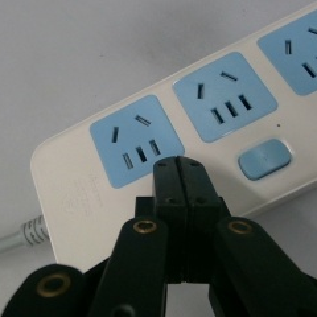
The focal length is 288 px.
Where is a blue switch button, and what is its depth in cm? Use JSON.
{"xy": [264, 159], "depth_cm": 10.9}
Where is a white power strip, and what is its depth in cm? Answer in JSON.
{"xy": [66, 198], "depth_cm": 12.3}
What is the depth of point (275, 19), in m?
0.16
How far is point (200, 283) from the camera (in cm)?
8.0
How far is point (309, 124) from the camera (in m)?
0.11
